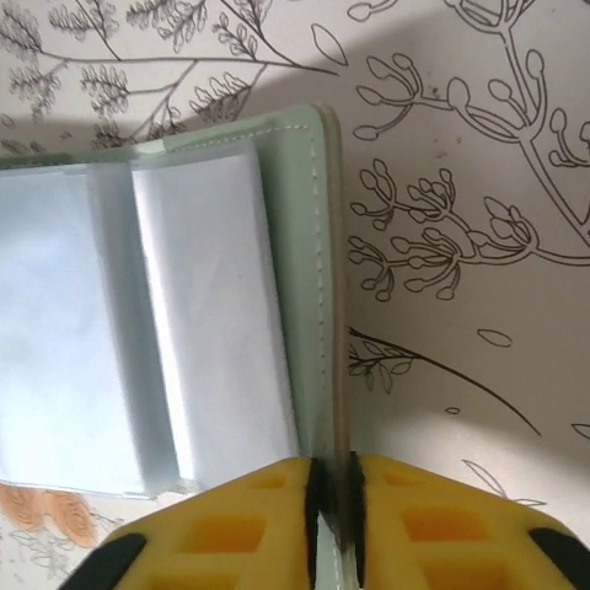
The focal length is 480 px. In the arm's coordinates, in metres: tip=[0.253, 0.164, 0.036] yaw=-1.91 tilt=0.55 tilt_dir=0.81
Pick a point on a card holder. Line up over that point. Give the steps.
Card holder: at (301, 221)
Where the gripper would land: (384, 423)
Gap right in the picture ≈ -0.012 m
Gap up in the picture ≈ 0.049 m
Picture right, in the arm's axes = (cos(yaw), sin(yaw)) = (cos(-1.91), sin(-1.91)) = (-0.333, -0.943)
Picture up, in the arm's axes = (-sin(yaw), cos(yaw)) = (0.943, -0.333)
Move = gap right × picture right + gap up × picture up = -0.012 × (-0.333, -0.943) + 0.049 × (0.943, -0.333) = (0.050, -0.005) m
Target = tip + move = (0.253, 0.164) + (0.050, -0.005) = (0.303, 0.159) m
Distance to move = √(0.050² + (-0.005)²) = 0.050 m
Lined up to begin with (within 0.02 m)? 0.050 ≥ 0.02, so no
